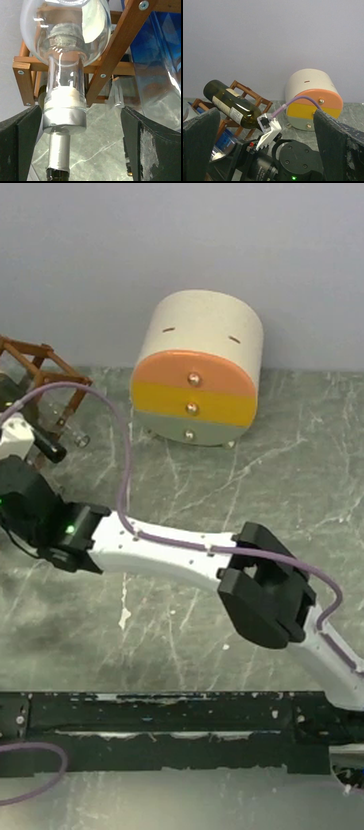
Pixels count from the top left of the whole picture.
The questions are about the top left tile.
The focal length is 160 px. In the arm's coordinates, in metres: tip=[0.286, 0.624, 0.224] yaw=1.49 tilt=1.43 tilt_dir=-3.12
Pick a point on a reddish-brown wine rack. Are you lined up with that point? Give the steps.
Reddish-brown wine rack: pixel (112, 48)
Going straight down, the gripper lands at: (81, 110)
Offset right in the image: about 0.029 m
Offset up in the image: about 0.075 m
Image right, in the arm's axes = (cos(yaw), sin(yaw)) = (cos(1.49), sin(1.49)) = (0.081, 0.997)
Image up, in the arm's axes = (-sin(yaw), cos(yaw)) = (-0.997, 0.081)
Move = offset right * image right + offset up * image up = 0.029 * (0.081, 0.997) + 0.075 * (-0.997, 0.081) = (-0.072, 0.035) m
Target = tip + move = (0.286, 0.624) + (-0.072, 0.035) = (0.214, 0.659) m
Length of the move = sqrt((-0.072)^2 + 0.035^2) = 0.080 m
Lined up (within 0.02 m)? 0.080 >= 0.02, so no
